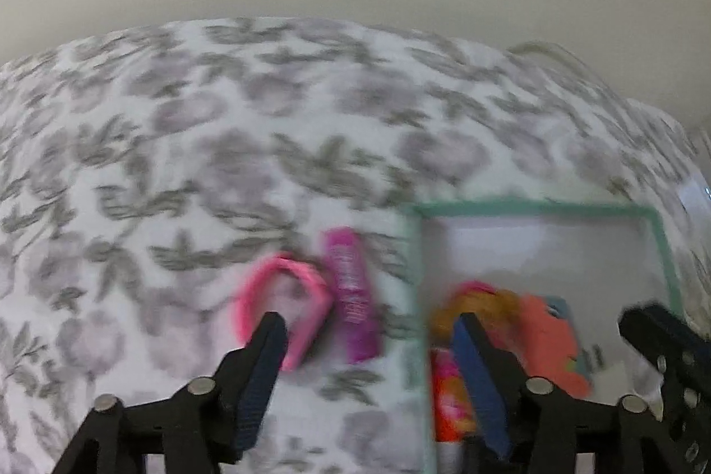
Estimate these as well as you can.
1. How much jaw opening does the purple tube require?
approx. 0.9 inches
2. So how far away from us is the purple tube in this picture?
approx. 7.6 inches
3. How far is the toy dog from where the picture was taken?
approx. 6.7 inches
